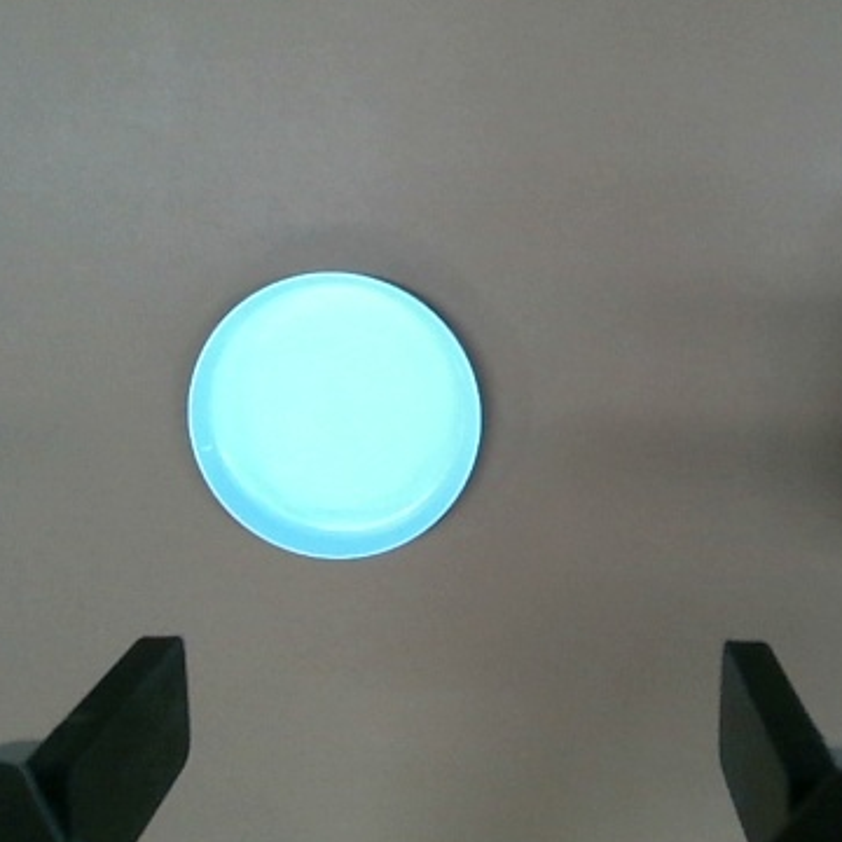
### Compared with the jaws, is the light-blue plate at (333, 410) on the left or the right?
Left

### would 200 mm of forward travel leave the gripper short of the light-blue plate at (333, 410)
Yes

